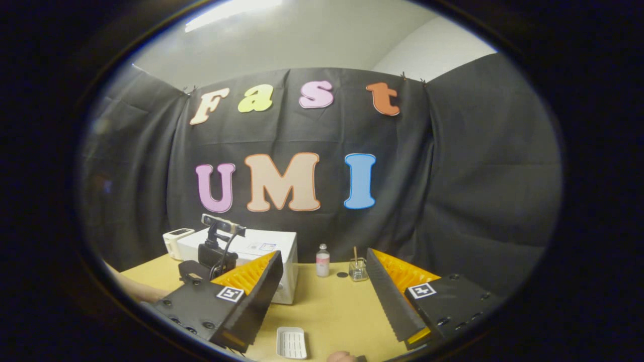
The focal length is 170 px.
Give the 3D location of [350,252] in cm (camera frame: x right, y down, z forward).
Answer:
(15.1, 42.4, 79.9)

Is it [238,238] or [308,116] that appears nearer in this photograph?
[238,238]

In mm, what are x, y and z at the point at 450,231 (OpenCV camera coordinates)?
(630, 267, 578)

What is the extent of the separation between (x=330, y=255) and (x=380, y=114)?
36.06 inches

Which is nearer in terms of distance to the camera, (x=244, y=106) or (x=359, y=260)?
(x=359, y=260)

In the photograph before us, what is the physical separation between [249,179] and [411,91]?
3.806 feet

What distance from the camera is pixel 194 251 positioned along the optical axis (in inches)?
14.74

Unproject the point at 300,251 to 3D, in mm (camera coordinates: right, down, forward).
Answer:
(-121, 399, 776)

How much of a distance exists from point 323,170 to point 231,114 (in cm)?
67.6

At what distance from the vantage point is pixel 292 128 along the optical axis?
786mm

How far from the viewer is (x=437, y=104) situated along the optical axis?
677 mm

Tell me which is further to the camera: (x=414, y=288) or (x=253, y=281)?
(x=253, y=281)

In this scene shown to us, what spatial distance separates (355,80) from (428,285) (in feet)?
3.589

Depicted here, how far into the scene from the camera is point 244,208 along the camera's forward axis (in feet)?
2.514

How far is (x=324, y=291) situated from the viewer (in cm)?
53.4

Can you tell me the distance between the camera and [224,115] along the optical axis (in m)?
0.766

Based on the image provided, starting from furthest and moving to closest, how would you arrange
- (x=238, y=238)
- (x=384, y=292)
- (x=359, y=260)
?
(x=359, y=260)
(x=238, y=238)
(x=384, y=292)

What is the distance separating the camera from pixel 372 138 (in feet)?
2.580

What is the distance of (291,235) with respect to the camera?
2.138ft

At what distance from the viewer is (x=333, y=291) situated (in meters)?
0.533

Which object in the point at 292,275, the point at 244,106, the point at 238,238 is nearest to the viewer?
the point at 292,275

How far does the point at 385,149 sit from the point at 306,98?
545mm

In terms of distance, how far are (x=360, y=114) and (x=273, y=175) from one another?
586 millimetres
